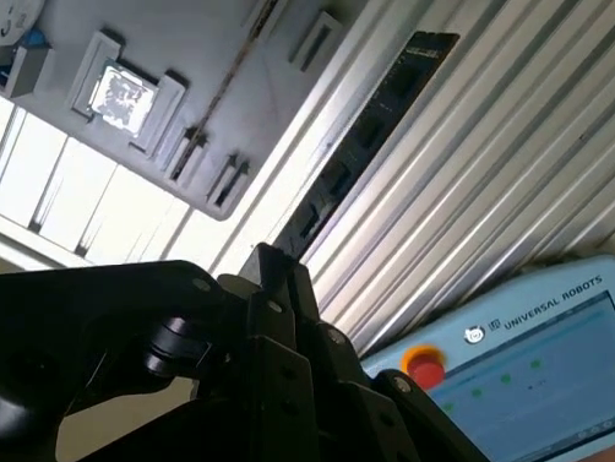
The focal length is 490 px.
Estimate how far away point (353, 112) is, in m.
0.34
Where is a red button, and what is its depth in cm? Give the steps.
Pixel: (424, 368)
Edges: (418, 355), (434, 387)
Size in the image = √((434 - 418)² + (387 - 355)²) = 36 px
Real size ≈ 2.9 cm
Depth = focal length · real size / size in the image = 490 · 2.9 / 36 = 39.5 cm
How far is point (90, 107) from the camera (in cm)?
32.2
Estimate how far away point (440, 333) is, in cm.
40.0
